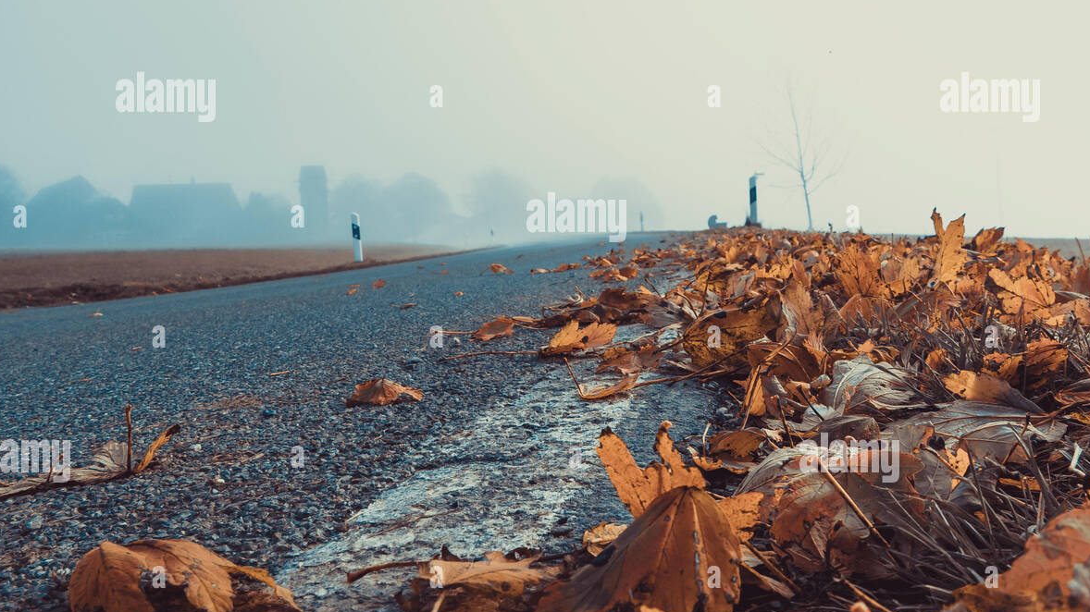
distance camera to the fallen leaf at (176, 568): 42 centimeters
